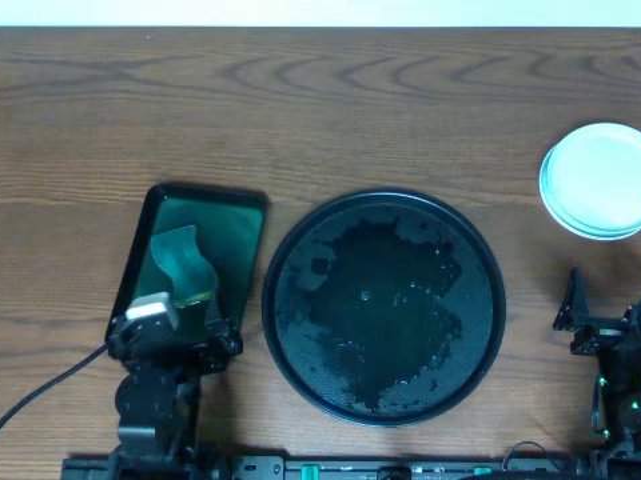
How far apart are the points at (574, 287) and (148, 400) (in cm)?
49.2
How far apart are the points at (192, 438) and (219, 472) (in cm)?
9.4
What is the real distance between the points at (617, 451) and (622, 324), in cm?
13.9
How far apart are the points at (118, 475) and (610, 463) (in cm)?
51.0
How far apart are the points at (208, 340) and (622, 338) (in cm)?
46.4
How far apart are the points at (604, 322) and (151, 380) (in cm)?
49.2
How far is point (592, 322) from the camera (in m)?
0.692
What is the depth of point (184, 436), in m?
0.630
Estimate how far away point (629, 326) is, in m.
0.692
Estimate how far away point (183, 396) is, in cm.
65.2
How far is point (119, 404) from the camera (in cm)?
56.8
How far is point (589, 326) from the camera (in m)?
0.695
